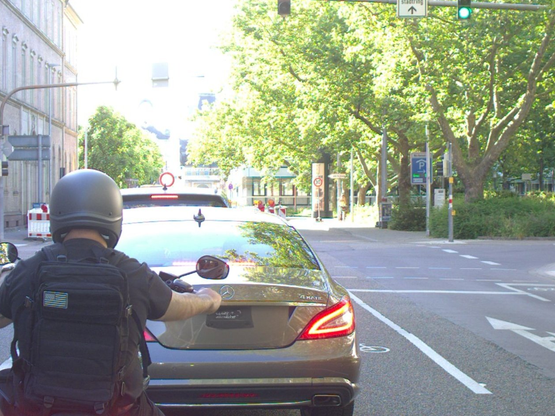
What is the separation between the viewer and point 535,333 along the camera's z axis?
57.0 feet

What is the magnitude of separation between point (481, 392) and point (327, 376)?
12.0ft

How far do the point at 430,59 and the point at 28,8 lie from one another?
67.2ft

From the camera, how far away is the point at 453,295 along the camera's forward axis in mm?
24085

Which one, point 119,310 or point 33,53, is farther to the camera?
point 33,53

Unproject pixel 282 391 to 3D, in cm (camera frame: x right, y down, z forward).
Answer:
(3, 102, 847)

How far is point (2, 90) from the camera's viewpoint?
198 feet

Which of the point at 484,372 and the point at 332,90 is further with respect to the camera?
the point at 332,90

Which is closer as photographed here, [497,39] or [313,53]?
[497,39]

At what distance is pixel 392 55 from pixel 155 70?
34.7ft

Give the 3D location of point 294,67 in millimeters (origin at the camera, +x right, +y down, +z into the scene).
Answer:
(849, -7023, 76327)

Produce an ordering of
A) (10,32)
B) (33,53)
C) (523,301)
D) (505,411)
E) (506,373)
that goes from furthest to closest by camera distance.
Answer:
(33,53) > (10,32) > (523,301) > (506,373) > (505,411)

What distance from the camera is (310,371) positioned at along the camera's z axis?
337 inches

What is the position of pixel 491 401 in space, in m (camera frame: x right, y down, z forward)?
(1.61, 1.44, 11.47)

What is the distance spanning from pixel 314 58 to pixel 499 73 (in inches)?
682

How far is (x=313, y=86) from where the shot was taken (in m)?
75.7

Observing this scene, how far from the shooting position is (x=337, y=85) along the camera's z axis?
7045 centimetres

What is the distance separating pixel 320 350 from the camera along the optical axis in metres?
8.60

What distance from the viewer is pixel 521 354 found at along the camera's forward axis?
49.6ft

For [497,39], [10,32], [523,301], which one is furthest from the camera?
[10,32]

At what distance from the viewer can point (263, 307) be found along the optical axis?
864 cm

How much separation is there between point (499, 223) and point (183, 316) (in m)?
50.0

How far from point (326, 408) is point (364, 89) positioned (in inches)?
2518
